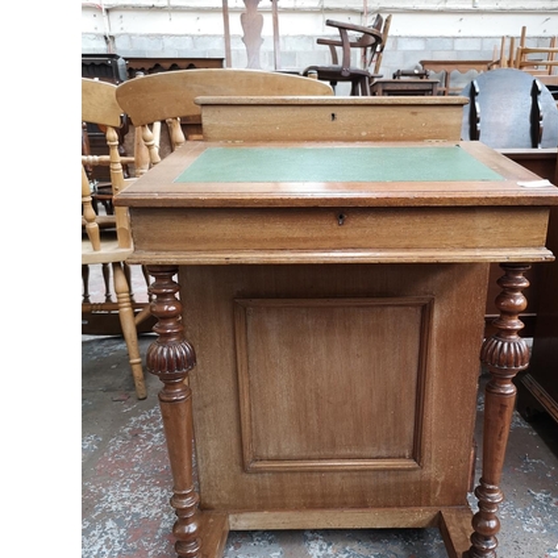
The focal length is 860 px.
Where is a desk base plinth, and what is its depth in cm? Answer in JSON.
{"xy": [332, 520], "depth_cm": 145.0}
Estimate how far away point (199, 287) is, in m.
1.319
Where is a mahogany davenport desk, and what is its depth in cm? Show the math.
Position in the image: (334, 338)
Edges: (319, 524), (354, 145)
Size in pixels = √((354 − 319)² + (524 − 145)²) = 381 px
Physical size ≈ 58.8 cm
Depth = focal length × physical size ÷ size in pixels = 860 × 58.8 ÷ 381 = 132.7 cm
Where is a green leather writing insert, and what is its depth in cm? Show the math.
Position in the image: (337, 165)
Edges: (179, 175), (500, 175)
Size in pixels = 500 − 179 = 321 px
Physical size ≈ 45.7 cm
Depth = focal length × physical size ÷ size in pixels = 860 × 45.7 ÷ 321 = 122.4 cm
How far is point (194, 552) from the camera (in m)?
1.293
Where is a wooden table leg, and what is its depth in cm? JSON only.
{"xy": [180, 453], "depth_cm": 125.0}
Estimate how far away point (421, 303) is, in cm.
133.6
